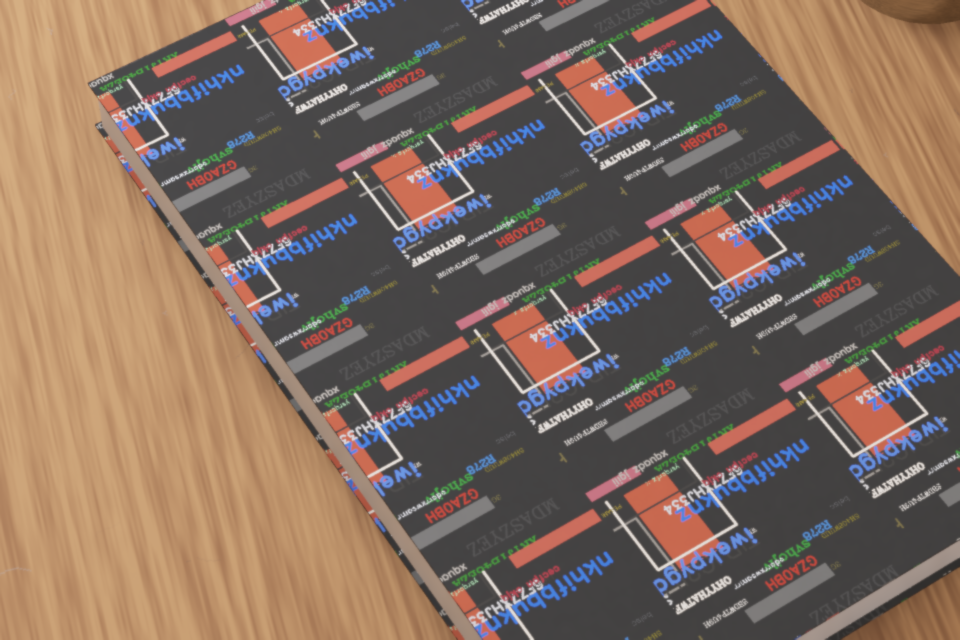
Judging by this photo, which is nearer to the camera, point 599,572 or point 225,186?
point 599,572

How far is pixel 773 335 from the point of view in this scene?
0.675 meters

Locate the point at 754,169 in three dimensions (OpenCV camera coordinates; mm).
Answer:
(77, -42, 706)

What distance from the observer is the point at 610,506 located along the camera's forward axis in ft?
2.119

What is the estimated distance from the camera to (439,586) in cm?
64.3

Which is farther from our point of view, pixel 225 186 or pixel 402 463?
pixel 225 186

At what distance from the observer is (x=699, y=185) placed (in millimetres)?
702

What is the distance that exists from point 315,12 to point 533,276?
111 mm

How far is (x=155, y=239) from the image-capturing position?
0.713 metres

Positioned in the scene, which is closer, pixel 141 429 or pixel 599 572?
pixel 599 572

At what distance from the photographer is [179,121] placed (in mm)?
711

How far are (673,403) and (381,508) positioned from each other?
0.267ft

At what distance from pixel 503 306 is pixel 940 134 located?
0.496 ft

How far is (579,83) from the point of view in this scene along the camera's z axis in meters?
0.721

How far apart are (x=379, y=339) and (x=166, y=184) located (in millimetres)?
78

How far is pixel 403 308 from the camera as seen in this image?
0.678 m

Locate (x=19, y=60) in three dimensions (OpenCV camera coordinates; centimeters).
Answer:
(-13.7, -7.7, 74.8)

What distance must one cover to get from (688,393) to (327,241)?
0.354 feet

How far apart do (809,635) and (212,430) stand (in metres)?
0.169

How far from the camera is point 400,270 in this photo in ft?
2.246

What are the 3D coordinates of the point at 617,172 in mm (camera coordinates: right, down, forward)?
(38, -41, 704)
